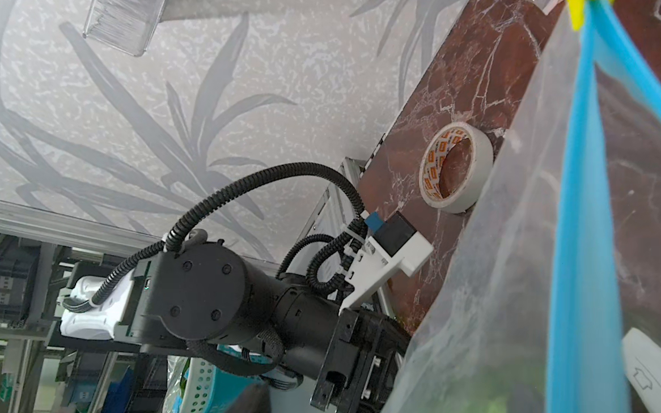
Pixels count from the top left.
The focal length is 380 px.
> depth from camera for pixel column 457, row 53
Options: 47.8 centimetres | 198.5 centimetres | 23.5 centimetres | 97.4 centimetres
47.8 centimetres
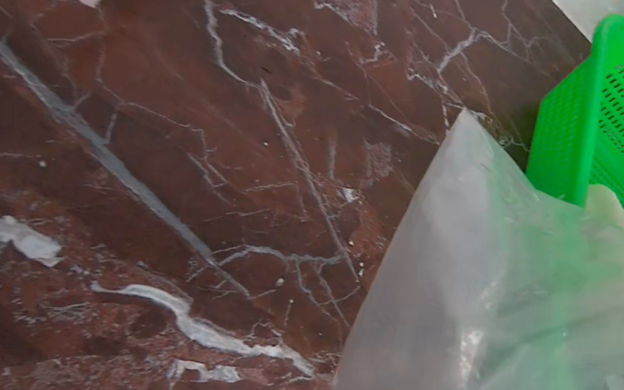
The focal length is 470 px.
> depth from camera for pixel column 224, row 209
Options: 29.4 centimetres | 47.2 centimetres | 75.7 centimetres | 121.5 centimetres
29.4 centimetres
